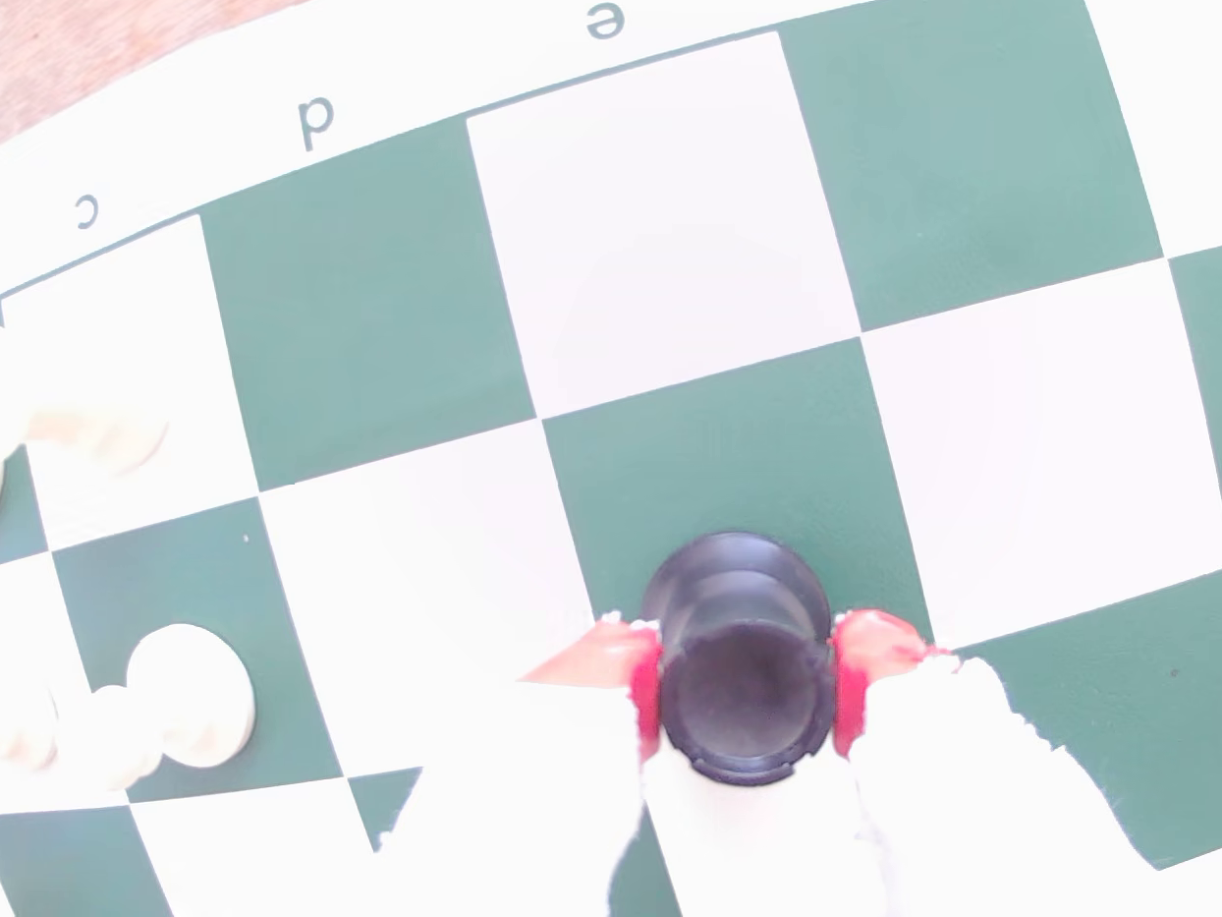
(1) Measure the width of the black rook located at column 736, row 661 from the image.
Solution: About 1.6 centimetres
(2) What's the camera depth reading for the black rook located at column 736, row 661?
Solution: About 11.0 centimetres
